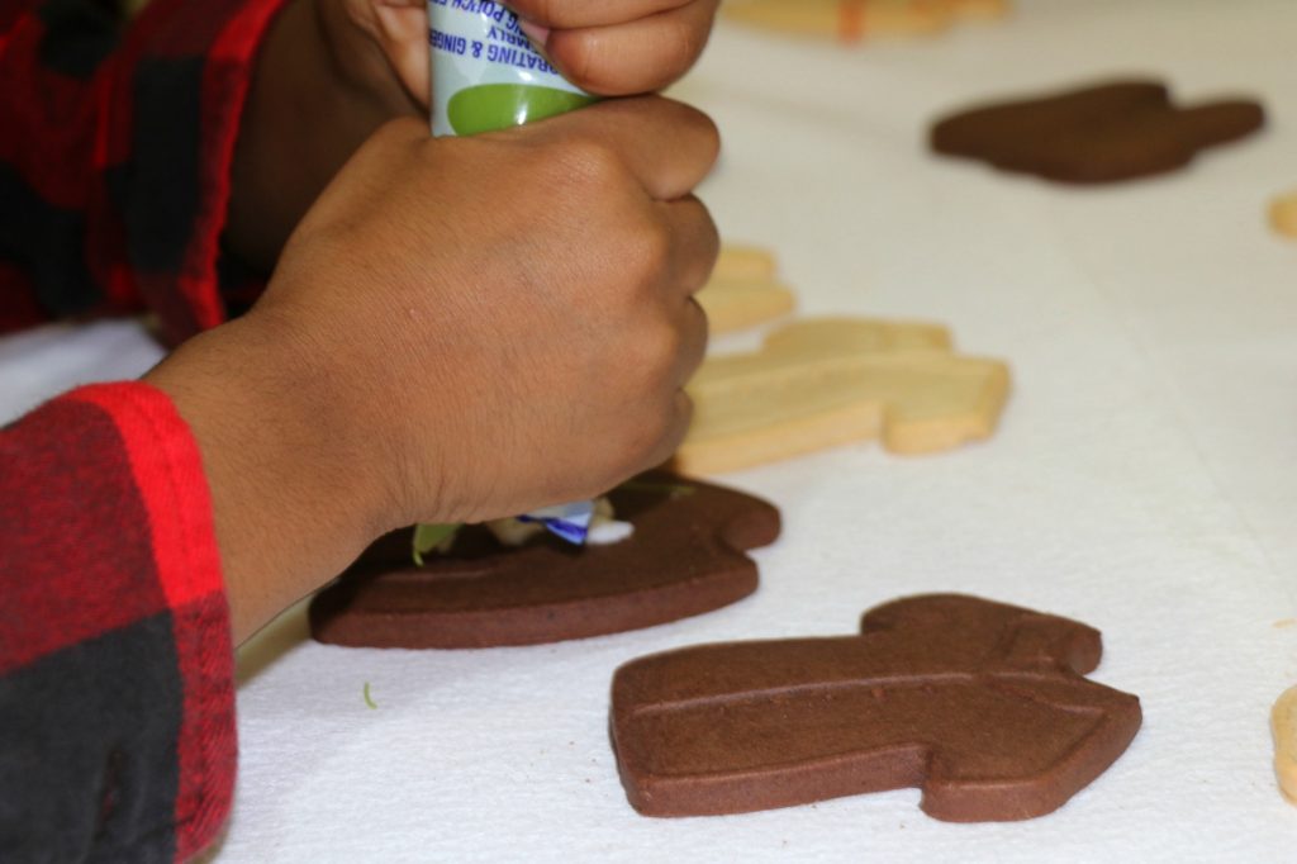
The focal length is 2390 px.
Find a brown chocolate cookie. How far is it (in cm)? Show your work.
Position in the image: (875, 715)
Endpoints: (614, 731), (1136, 699)
Span in pixels = √((1136 - 614)² + (731 - 699)²) = 523 px
Actual span ≈ 9.3 cm
Depth = focal length · actual span / span in pixels = 2390 · 9.3 / 523 = 42.5 cm
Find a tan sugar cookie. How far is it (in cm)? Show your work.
Position in the image: (841, 395)
Endpoints: (695, 412), (1007, 375)
Span in pixels = √((1007 - 695)² + (412 - 375)²) = 314 px
Actual span ≈ 7.1 cm
Depth = focal length · actual span / span in pixels = 2390 · 7.1 / 314 = 54.0 cm
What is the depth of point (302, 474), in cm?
41.2
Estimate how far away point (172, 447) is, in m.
0.390
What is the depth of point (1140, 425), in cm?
52.7
